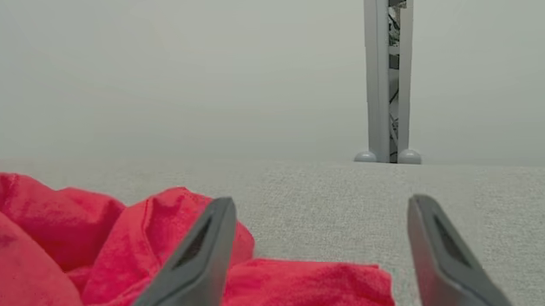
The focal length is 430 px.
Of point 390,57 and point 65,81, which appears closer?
point 390,57

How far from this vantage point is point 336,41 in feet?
2.08

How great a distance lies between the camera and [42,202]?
0.23m

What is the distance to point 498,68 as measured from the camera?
585 millimetres

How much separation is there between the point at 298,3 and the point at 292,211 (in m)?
0.39

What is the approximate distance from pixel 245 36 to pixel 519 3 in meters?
0.39

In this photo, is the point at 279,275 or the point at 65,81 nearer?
the point at 279,275

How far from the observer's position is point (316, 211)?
0.34m

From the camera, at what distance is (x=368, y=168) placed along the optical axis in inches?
16.28

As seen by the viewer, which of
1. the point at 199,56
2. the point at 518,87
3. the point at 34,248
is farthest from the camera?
the point at 199,56

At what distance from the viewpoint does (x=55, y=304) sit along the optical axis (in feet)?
0.58

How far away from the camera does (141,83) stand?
766 millimetres

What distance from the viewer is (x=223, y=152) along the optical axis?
2.573 feet

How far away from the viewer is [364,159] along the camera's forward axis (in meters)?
0.70

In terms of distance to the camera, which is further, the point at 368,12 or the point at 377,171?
the point at 368,12

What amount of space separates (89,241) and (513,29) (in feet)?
1.87

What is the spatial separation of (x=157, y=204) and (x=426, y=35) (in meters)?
0.48

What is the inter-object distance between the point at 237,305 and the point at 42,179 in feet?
1.18

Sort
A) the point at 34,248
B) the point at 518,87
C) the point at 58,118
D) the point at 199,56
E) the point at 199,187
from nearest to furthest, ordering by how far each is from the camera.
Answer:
the point at 34,248 → the point at 199,187 → the point at 518,87 → the point at 199,56 → the point at 58,118

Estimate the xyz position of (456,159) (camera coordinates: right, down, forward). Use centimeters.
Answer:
(29.3, 1.1, 66.8)

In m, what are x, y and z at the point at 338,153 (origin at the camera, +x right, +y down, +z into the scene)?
(0.112, 0.001, 0.721)

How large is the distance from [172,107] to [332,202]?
19.16 inches

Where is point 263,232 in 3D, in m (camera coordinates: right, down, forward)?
(-0.006, 0.058, 0.322)
